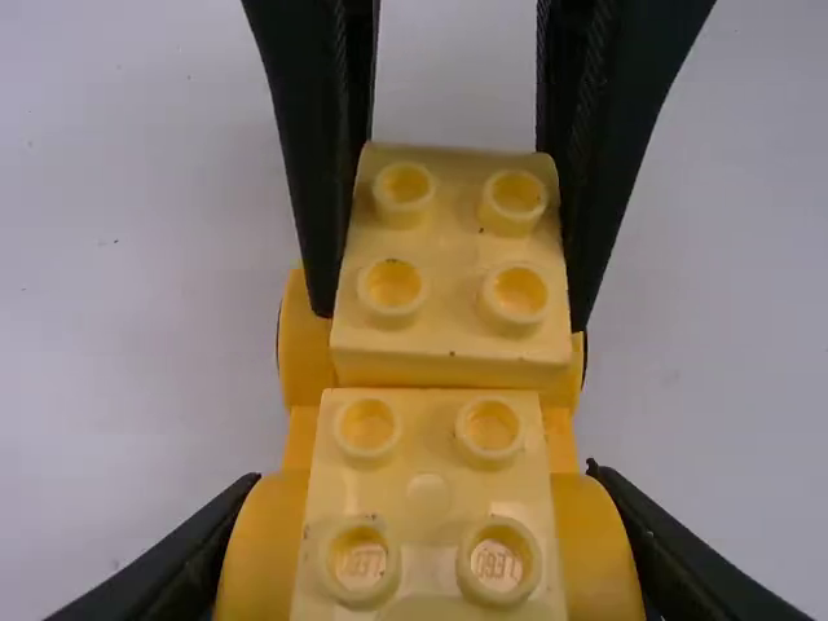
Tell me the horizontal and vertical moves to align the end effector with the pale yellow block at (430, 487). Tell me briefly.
Move 0.0cm right and 2.6cm up to align with the pale yellow block at (430, 487).
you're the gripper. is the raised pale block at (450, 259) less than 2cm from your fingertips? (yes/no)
no
